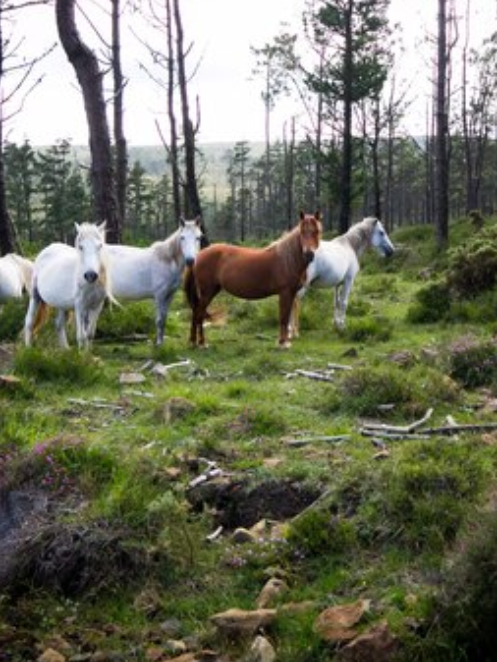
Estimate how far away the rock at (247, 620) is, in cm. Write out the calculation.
Edge pixels: (209, 619), (276, 619)
Real size ≈ 34.0 cm
Size in the image = 276 − 209 = 67 px
Focal length ≈ 660 px
Distance = focal length × real size / size in the image = 660 × 34.0 / 67 = 334.9 cm
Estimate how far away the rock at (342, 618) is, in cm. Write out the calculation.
Edge pixels: (314, 623), (370, 610)
Real size ≈ 28.1 cm
Size in the image = √((370 − 314)² + (623 − 610)²) = 57 px
Distance = focal length × real size / size in the image = 660 × 28.1 / 57 = 325.4 cm
